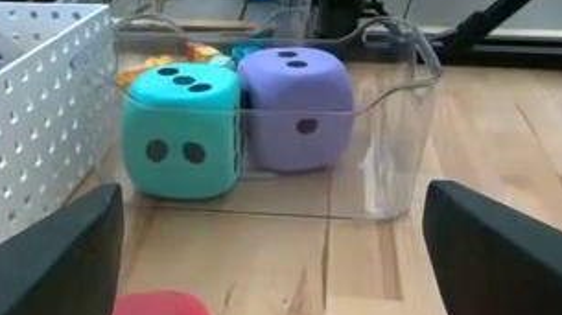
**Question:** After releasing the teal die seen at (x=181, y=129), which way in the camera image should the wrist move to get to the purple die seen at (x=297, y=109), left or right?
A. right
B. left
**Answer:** A

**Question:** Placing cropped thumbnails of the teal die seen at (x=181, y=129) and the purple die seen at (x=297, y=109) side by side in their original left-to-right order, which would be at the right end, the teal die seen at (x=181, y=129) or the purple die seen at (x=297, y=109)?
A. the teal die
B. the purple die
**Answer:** B

